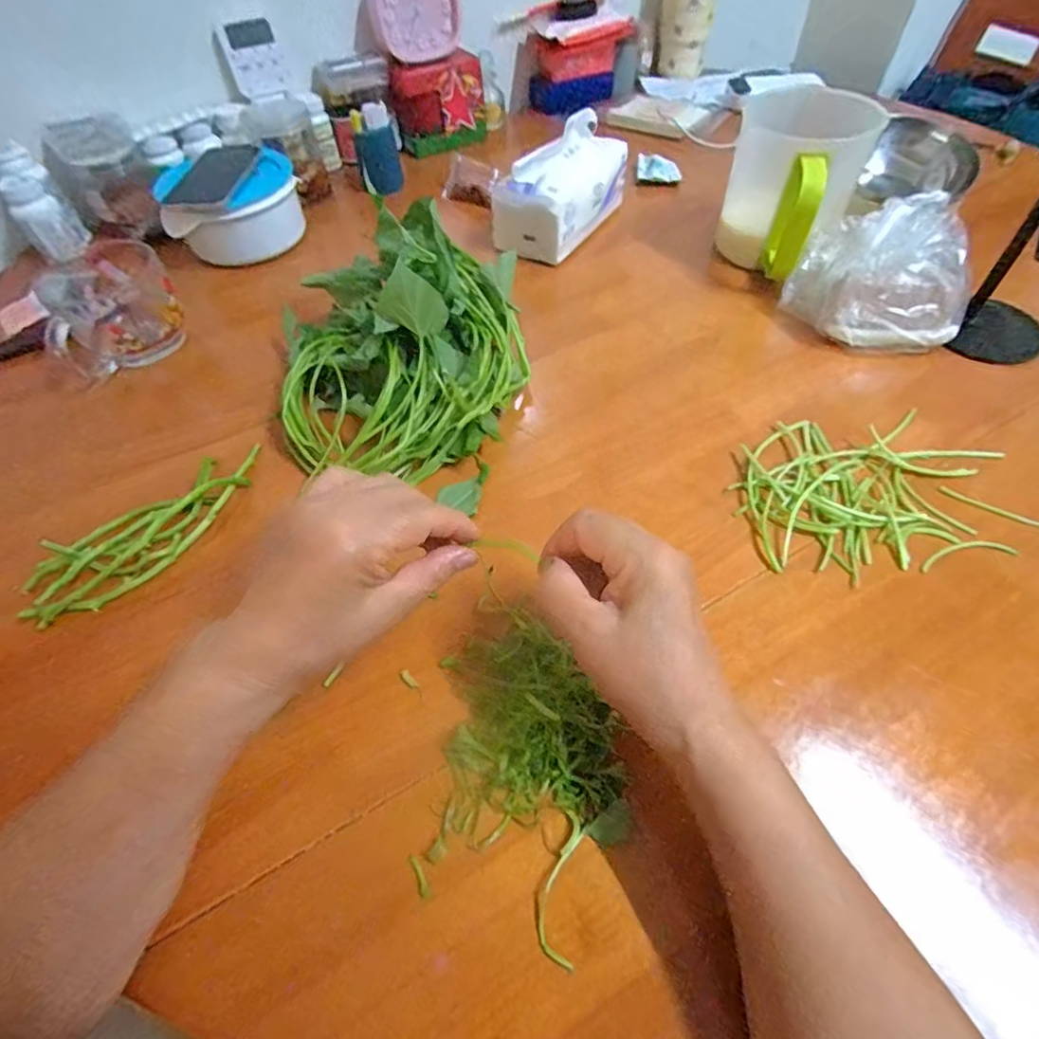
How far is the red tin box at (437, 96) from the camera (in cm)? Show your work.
Endpoints: (430, 62), (448, 151)
Physical size ≈ 13.8 cm
Apparent size = √((448 - 430)² + (151 - 62)²) = 91 px
Focal length ≈ 540 px
Distance from the camera = focal length · physical size / apparent size = 540 · 13.8 / 91 = 81.9 cm
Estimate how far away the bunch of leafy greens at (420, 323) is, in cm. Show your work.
Endpoints: (418, 199), (418, 484)
Physical size ≈ 23.7 cm
Apparent size = 484 - 199 = 285 px
Distance from the camera = focal length · physical size / apparent size = 540 · 23.7 / 285 = 44.9 cm
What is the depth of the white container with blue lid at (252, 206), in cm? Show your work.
Endpoints: (159, 210), (303, 210)
Physical size ≈ 17.9 cm
Apparent size = 303 - 159 = 144 px
Distance from the camera = focal length · physical size / apparent size = 540 · 17.9 / 144 = 67.1 cm
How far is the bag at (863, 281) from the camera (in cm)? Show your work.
Endpoints: (782, 287), (969, 287)
Physical size ≈ 17.0 cm
Apparent size = 969 - 782 = 187 px
Distance from the camera = focal length · physical size / apparent size = 540 · 17.0 / 187 = 49.1 cm
